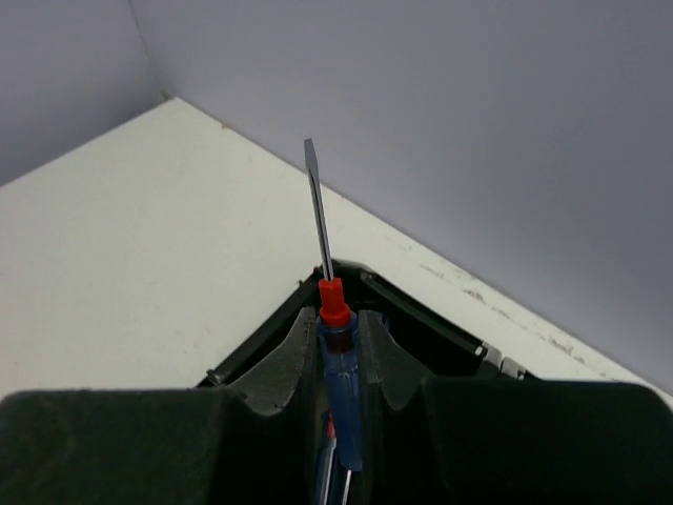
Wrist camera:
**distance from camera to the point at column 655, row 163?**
about 22 cm

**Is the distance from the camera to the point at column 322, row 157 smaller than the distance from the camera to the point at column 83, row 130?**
yes

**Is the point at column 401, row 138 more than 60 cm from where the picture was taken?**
no

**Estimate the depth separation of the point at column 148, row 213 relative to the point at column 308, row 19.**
about 7 cm

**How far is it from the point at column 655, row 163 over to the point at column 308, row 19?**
about 25 cm

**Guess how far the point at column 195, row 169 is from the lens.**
about 42 cm

